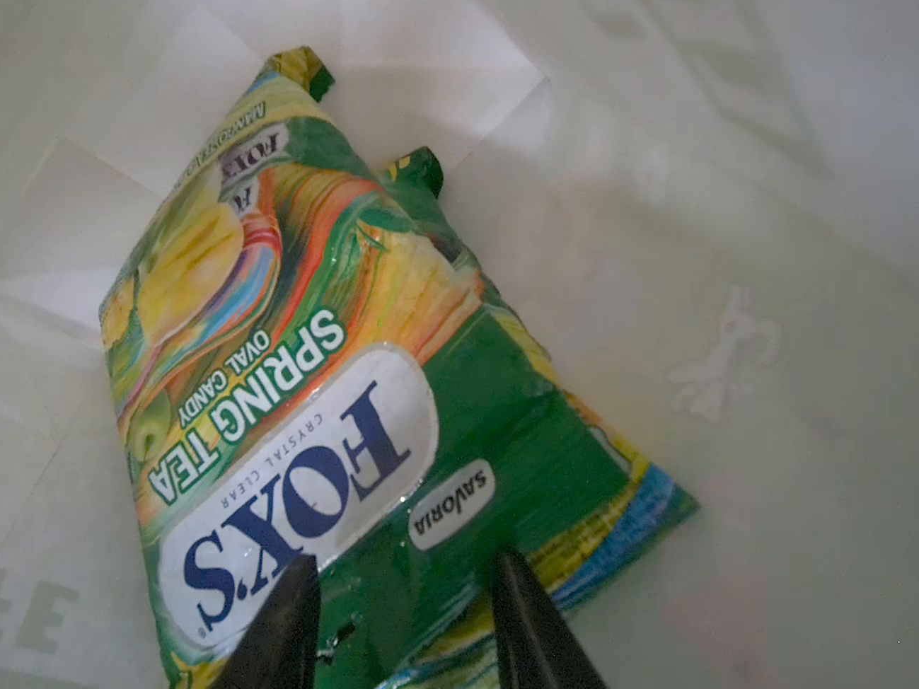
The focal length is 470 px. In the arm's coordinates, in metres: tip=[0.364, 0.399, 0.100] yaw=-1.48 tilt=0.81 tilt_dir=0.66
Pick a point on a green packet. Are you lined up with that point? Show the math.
Green packet: at (349, 419)
Where the gripper would land, going straight down: (418, 567)
Offset right in the picture ≈ -0.014 m
Offset up in the picture ≈ 0.029 m
Picture right, in the arm's axes = (cos(yaw), sin(yaw)) = (cos(-1.48), sin(-1.48)) = (0.091, -0.996)
Picture up, in the arm's axes = (-sin(yaw), cos(yaw)) = (0.996, 0.091)
Move = offset right · picture right + offset up · picture up = -0.014 · (0.091, -0.996) + 0.029 · (0.996, 0.091) = (0.028, 0.017) m
New position = tip + move = (0.364, 0.399) + (0.028, 0.017) = (0.392, 0.416) m
Distance to move = √(0.028² + 0.017²) = 0.033 m
Lined up (within 0.02 m)? 0.033 ≥ 0.02, so no
